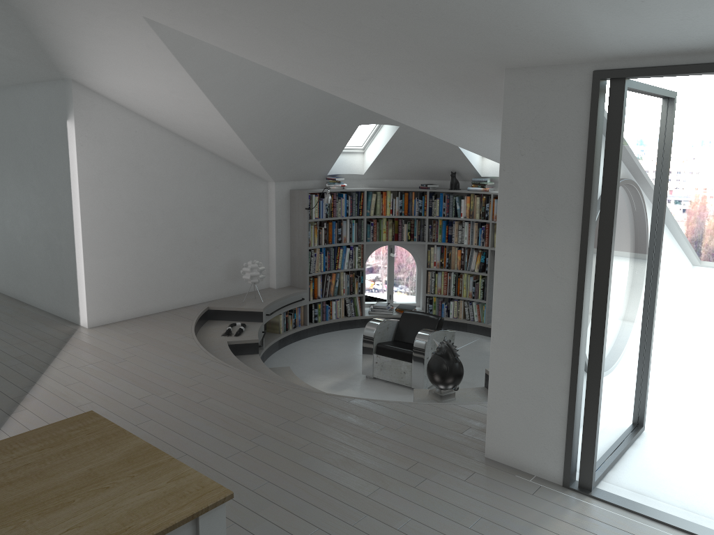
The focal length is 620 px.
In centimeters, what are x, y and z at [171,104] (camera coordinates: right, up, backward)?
(-185, 144, -616)

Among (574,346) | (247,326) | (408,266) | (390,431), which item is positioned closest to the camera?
(574,346)

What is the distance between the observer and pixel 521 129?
3593 millimetres

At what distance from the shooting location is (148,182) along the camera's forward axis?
23.1 feet

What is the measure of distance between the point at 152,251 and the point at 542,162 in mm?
5023

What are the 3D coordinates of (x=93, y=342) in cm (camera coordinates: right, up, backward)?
(-265, -94, -622)

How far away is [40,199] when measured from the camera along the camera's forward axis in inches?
278

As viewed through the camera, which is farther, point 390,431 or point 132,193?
point 132,193

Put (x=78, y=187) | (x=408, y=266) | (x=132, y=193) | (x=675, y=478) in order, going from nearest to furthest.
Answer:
(x=675, y=478) < (x=78, y=187) < (x=132, y=193) < (x=408, y=266)

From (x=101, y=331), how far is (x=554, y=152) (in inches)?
202

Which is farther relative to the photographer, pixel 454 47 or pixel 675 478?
pixel 675 478

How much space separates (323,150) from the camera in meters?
8.01

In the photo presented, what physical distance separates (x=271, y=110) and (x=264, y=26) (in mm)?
2452

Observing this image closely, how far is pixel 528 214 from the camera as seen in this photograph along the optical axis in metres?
3.63

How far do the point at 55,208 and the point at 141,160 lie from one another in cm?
107

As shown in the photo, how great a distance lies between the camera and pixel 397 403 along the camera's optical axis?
484cm

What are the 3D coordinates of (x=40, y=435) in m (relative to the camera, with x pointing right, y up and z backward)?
(-1.32, -0.78, -2.57)

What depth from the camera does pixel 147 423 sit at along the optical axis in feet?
14.6

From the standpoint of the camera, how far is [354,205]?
884 cm

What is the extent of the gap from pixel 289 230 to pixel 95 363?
357cm

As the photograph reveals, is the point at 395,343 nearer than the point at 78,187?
No

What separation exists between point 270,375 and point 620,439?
8433 millimetres

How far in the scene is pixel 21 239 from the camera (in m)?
7.54
